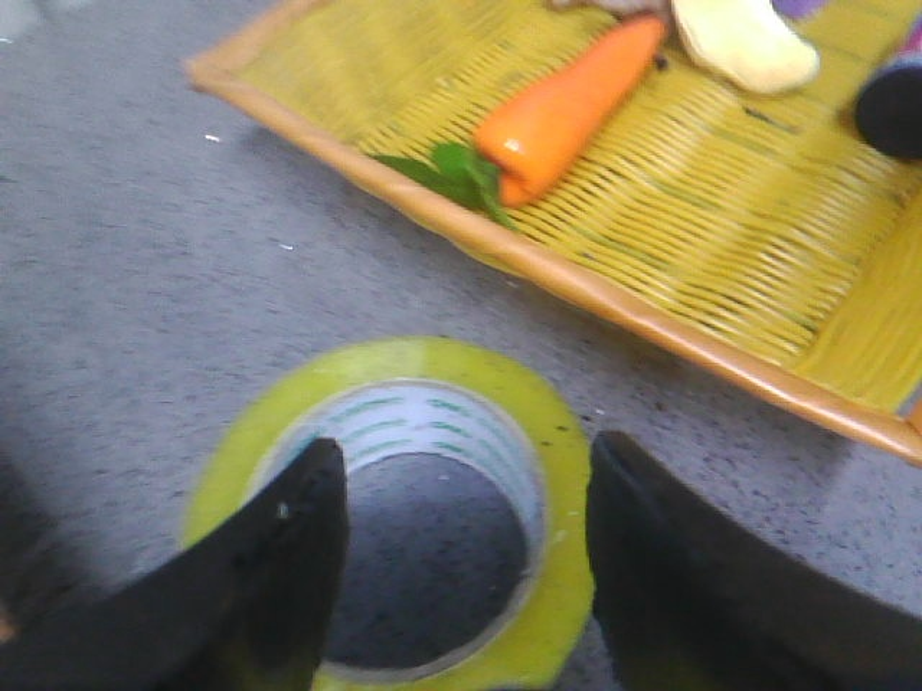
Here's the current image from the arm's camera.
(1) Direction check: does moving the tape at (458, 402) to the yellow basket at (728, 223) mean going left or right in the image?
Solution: Right.
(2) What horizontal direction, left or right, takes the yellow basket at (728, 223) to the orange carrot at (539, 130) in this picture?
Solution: Left.
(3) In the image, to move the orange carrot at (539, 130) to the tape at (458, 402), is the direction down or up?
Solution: Down.
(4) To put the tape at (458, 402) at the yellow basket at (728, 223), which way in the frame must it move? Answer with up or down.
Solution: Up.
